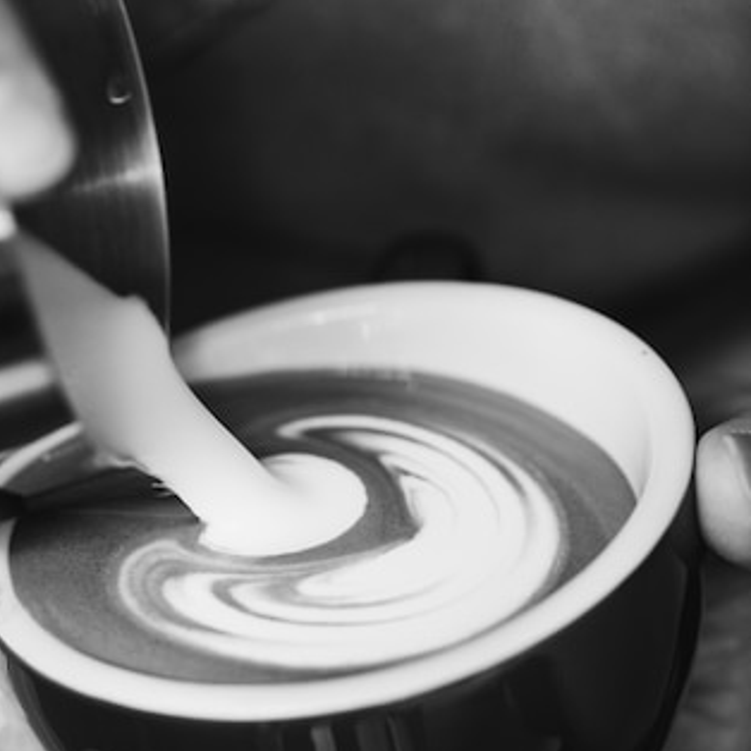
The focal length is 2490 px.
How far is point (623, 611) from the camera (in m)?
0.343
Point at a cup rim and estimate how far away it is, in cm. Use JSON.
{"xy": [417, 670], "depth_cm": 33.4}
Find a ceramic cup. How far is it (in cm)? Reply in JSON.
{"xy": [419, 721], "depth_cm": 33.4}
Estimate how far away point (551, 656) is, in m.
0.338
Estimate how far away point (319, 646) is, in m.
0.370
